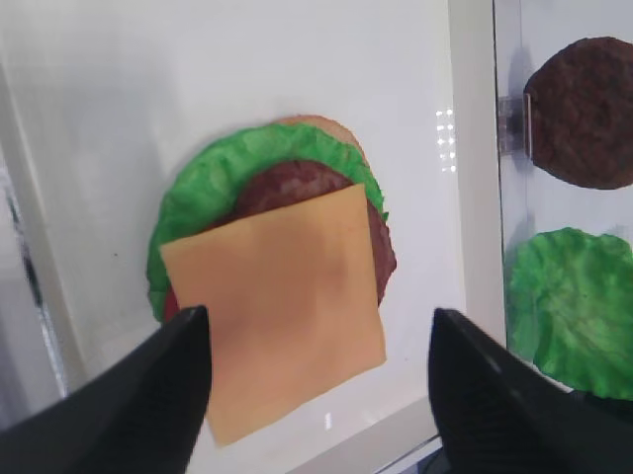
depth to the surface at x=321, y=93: 0.244 m
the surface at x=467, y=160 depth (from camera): 0.298 m
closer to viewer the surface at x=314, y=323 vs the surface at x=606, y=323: the surface at x=314, y=323
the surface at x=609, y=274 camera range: 0.305 m
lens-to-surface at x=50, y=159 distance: 0.184 m
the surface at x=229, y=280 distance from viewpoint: 0.179 m
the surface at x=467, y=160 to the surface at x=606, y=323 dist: 0.140 m
